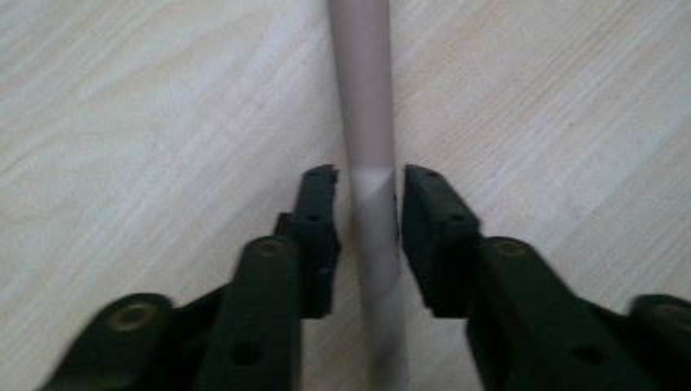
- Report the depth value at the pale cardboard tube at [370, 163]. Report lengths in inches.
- ~4.0 inches.
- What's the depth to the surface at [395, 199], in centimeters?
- ~10.5 centimeters.
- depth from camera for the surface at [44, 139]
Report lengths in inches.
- ~5.0 inches.
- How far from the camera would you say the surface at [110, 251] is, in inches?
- ~4.9 inches.
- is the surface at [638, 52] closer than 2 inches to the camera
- No.
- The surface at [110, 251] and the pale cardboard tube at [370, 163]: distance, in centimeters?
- ~9.8 centimeters.
